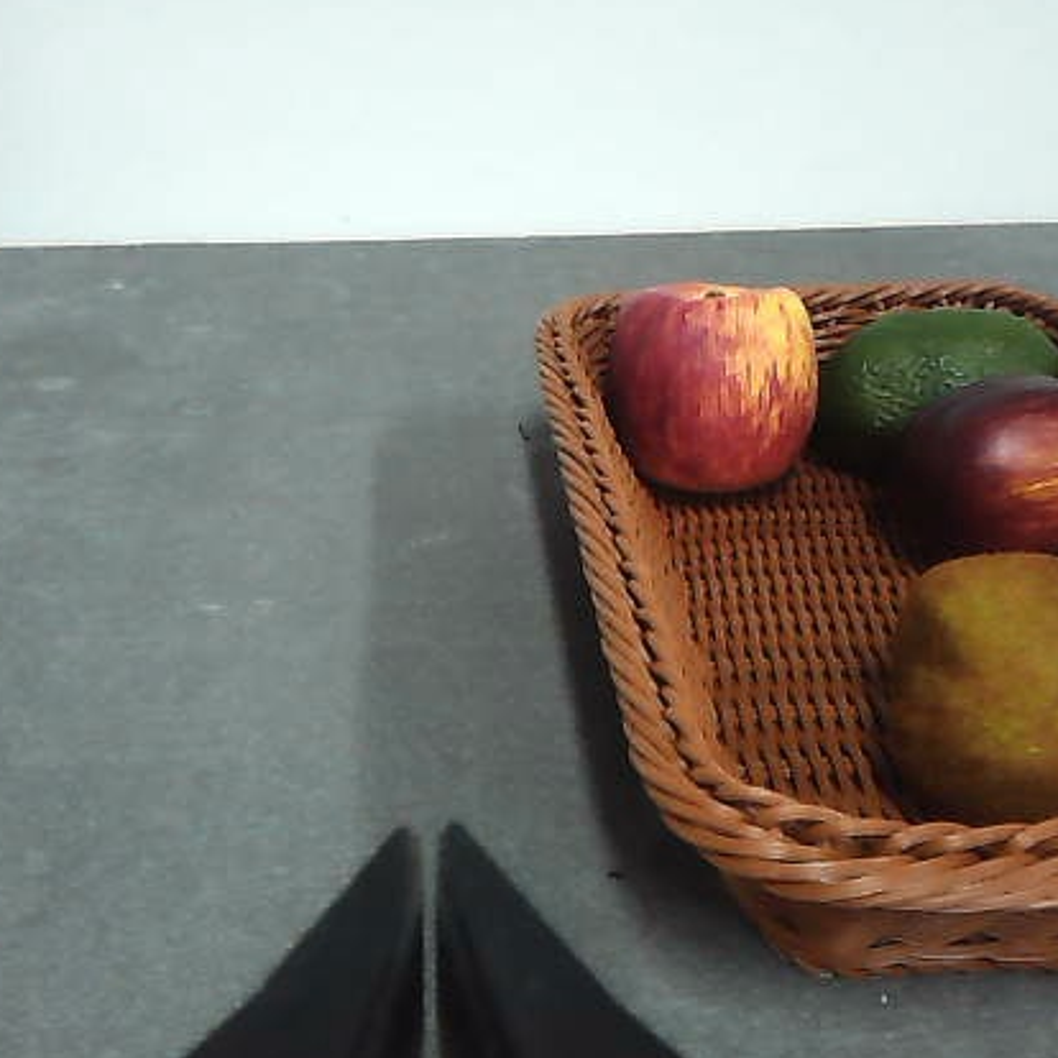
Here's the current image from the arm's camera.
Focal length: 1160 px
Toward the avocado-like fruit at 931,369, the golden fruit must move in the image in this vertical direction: up.
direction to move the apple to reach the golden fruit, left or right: right
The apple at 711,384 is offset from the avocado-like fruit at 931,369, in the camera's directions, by 75 millimetres left, 7 millimetres down and 13 millimetres back.
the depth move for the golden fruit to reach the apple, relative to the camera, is farther
